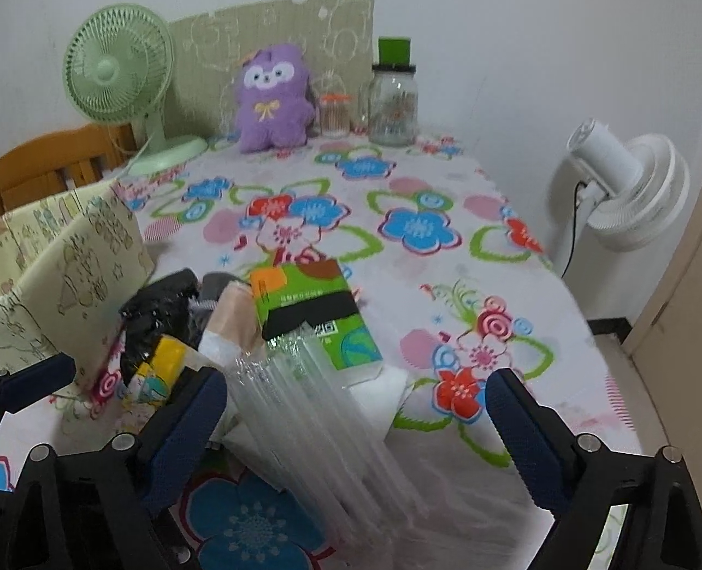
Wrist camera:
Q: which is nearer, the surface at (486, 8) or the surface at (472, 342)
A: the surface at (472, 342)
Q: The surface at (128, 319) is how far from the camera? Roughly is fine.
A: 194 mm
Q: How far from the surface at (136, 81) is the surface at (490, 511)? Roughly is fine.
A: 643 mm
